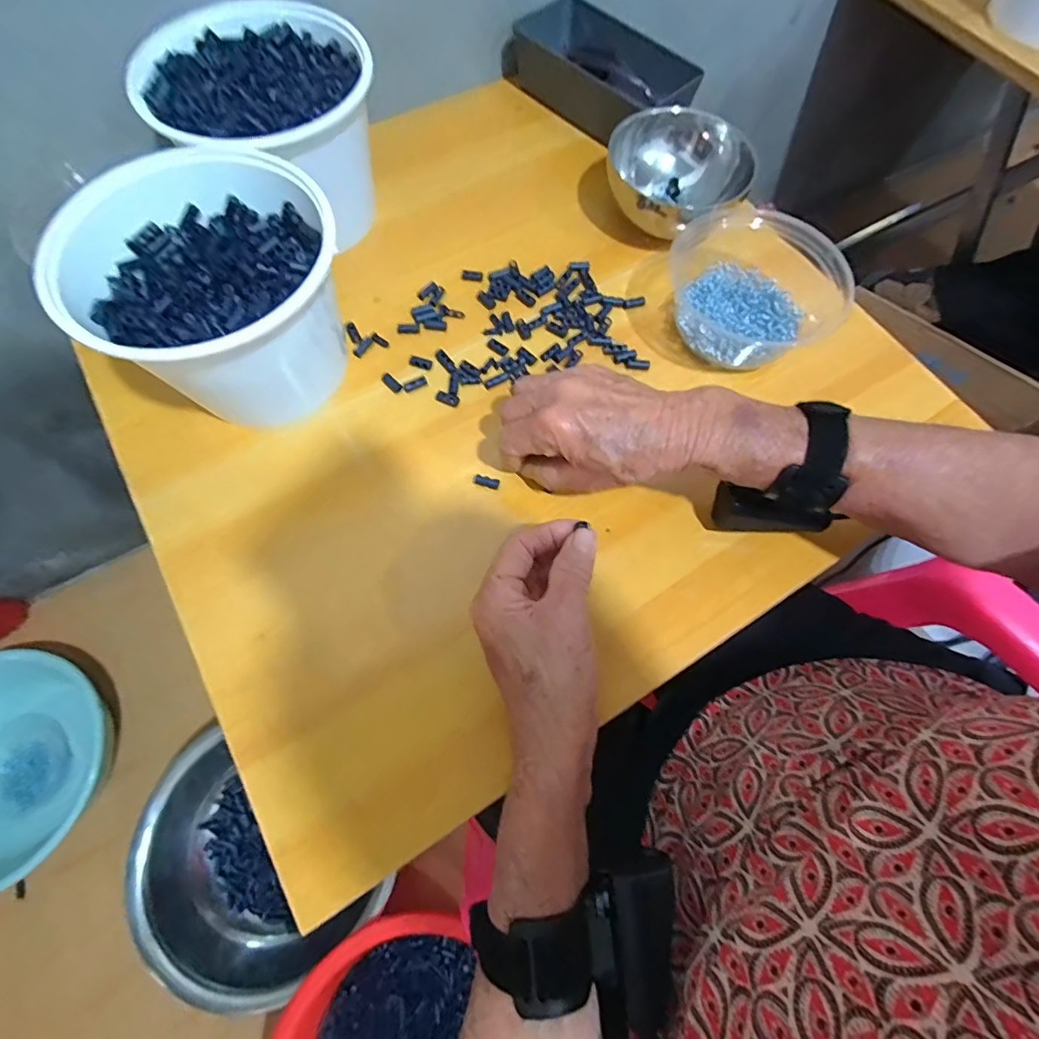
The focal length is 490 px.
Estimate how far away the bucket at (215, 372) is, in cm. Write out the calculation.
Endpoints: (34, 287), (334, 287)
Actual span ≈ 21.5 cm
Apparent span = 334 - 34 = 300 px
Distance from the camera = focal length · actual span / apparent span = 490 · 21.5 / 300 = 35.1 cm
